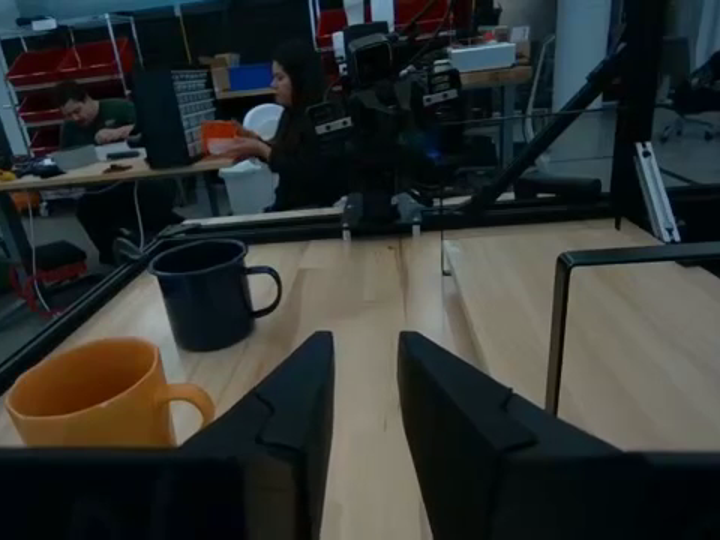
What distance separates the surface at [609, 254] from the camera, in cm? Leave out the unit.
17.4
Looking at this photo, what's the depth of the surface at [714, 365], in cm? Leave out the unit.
37.0
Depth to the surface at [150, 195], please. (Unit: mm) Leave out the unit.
2541
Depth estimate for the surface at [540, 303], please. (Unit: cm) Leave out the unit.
51.5
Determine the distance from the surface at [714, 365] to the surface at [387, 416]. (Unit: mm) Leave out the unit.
244
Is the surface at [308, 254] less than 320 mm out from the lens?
nope
